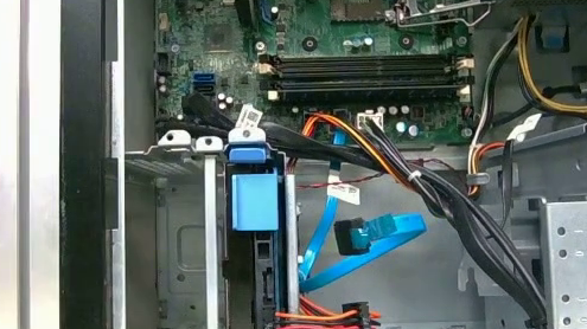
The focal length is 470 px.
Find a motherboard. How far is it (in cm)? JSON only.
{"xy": [284, 11], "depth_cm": 36.9}
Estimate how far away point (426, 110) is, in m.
0.360
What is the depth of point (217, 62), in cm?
36.6
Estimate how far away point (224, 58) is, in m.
0.367
